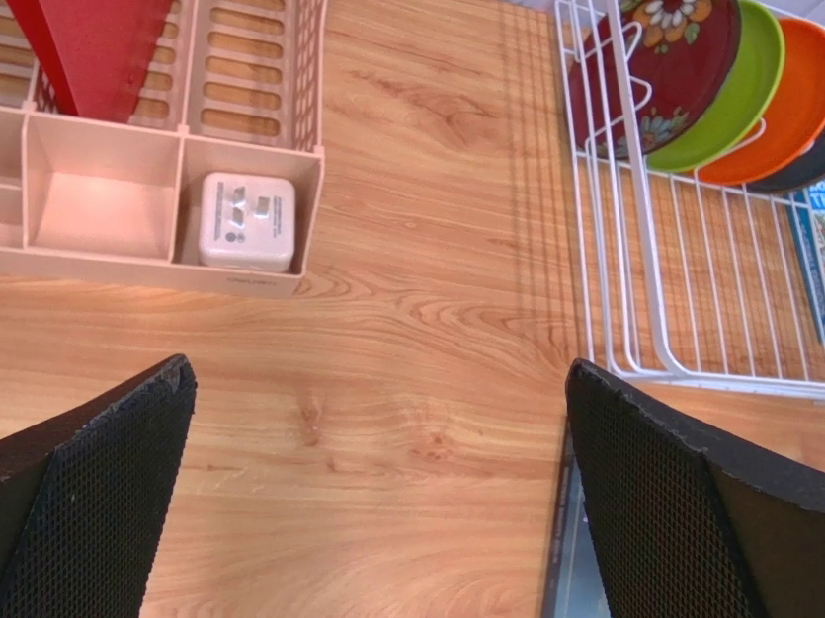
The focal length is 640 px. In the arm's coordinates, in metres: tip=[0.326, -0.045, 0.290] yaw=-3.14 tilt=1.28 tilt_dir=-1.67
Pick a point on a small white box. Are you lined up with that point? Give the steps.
Small white box: at (247, 221)
Spot straight below the gripper: (239, 485)
Gap right in the picture ≈ -0.016 m
Gap up in the picture ≈ 0.147 m
Picture right, in the arm's axes = (cos(yaw), sin(yaw)) = (cos(-3.14), sin(-3.14)) = (-1.000, -0.002)
Picture up, in the arm's axes = (-sin(yaw), cos(yaw)) = (0.002, -1.000)
Move = gap right × picture right + gap up × picture up = -0.016 × (-1.000, -0.002) + 0.147 × (0.002, -1.000) = (0.016, -0.147) m
Target = tip + move = (0.326, -0.045) + (0.016, -0.147) = (0.342, -0.192) m
Length of the move = √(0.016² + (-0.147)²) = 0.148 m
Lined up (within 0.02 m)? 0.148 ≥ 0.02, so no
